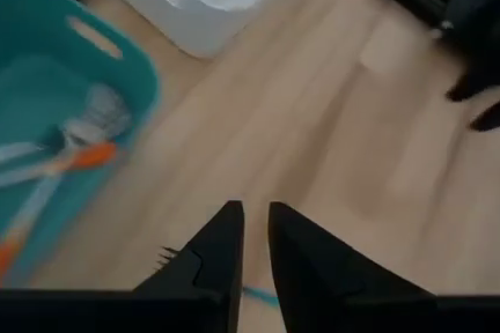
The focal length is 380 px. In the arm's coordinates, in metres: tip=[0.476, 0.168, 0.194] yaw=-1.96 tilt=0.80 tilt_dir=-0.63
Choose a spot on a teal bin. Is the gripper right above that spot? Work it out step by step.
Teal bin: pixel (5, 84)
Going straight down, the gripper lands at: (180, 285)
Error right in the picture ≈ -0.148 m
Error up in the picture ≈ 0.142 m
Picture right, in the arm's axes = (cos(yaw), sin(yaw)) = (cos(-1.96), sin(-1.96)) = (-0.379, -0.925)
Picture up, in the arm's axes = (-sin(yaw), cos(yaw)) = (0.925, -0.379)
Move = error right · picture right + error up · picture up = -0.148 · (-0.379, -0.925) + 0.142 · (0.925, -0.379) = (0.187, 0.083) m
Target = tip + move = (0.476, 0.168) + (0.187, 0.083) = (0.663, 0.251) m
Length of the move = √(0.187² + 0.083²) = 0.205 m
Lined up (within 0.02 m)? 0.205 ≥ 0.02, so no
